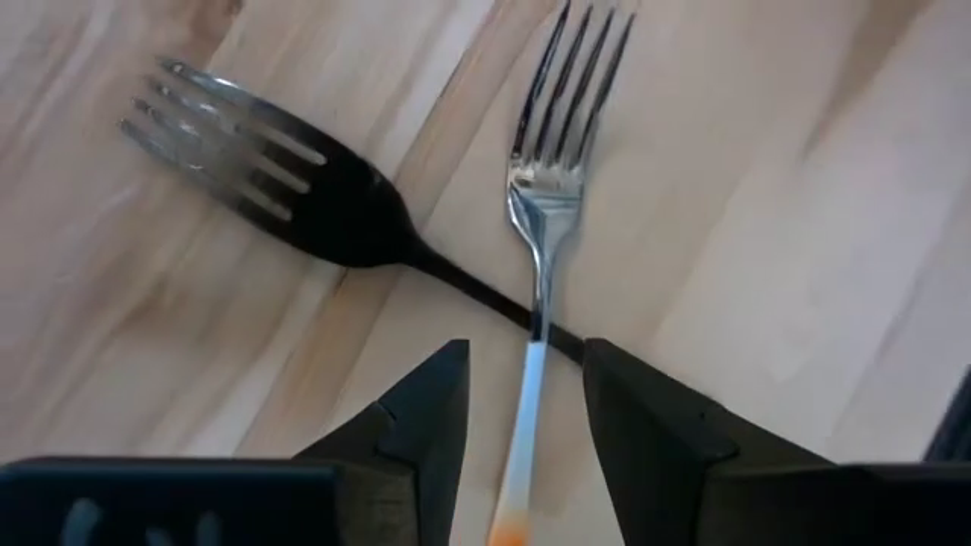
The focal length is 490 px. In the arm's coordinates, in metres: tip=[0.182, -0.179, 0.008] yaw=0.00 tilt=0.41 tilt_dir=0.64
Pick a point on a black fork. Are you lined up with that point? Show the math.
Black fork: pixel (305, 205)
Where the gripper would land: (503, 343)
Gap right in the image ≈ -0.047 m
Gap up in the image ≈ 0.034 m
Image right, in the arm's axes = (cos(yaw), sin(yaw)) = (cos(0.00), sin(0.00)) = (1.000, 0.000)
Image up, in the arm's axes = (-sin(yaw), cos(yaw)) = (0.000, 1.000)
Move = gap right × image right + gap up × image up = -0.047 × (1.000, 0.000) + 0.034 × (0.000, 1.000) = (-0.047, 0.034) m
New position = tip + move = (0.182, -0.179) + (-0.047, 0.034) = (0.135, -0.145) m
Length of the move = √((-0.047)² + 0.034²) = 0.058 m
Lined up (within 0.02 m)? 0.058 ≥ 0.02, so no
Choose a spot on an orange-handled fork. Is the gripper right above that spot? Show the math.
Orange-handled fork: pixel (539, 288)
Where the gripper would land: (503, 343)
Gap right in the image ≈ 0.010 m
Gap up in the image ≈ 0.013 m
Image right, in the arm's axes = (cos(yaw), sin(yaw)) = (cos(0.00), sin(0.00)) = (1.000, 0.000)
Image up, in the arm's axes = (-sin(yaw), cos(yaw)) = (0.000, 1.000)
Move = gap right × image right + gap up × image up = 0.010 × (1.000, 0.000) + 0.013 × (0.000, 1.000) = (0.010, 0.013) m
New position = tip + move = (0.182, -0.179) + (0.010, 0.013) = (0.192, -0.166) m
Length of the move = √(0.010² + 0.013²) = 0.016 m
Lined up (within 0.02 m)? 0.016 < 0.02, so yes
